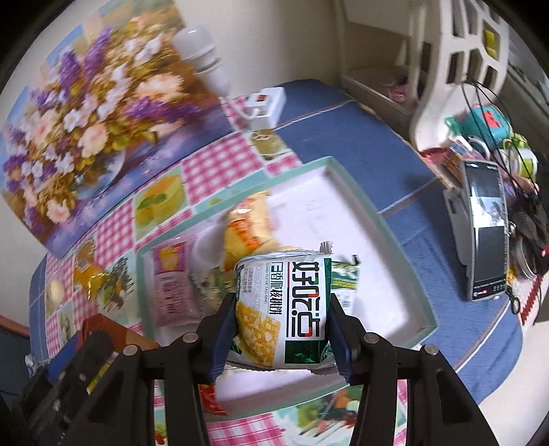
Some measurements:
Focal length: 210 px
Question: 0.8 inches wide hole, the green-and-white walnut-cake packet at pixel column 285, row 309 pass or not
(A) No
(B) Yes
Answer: (A) No

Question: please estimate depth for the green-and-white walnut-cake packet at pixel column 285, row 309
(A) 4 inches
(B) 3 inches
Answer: (A) 4 inches

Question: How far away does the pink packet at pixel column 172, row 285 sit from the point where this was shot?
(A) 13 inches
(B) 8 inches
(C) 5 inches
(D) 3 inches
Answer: (B) 8 inches

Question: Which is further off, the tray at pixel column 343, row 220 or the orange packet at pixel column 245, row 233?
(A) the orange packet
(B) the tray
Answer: (B) the tray

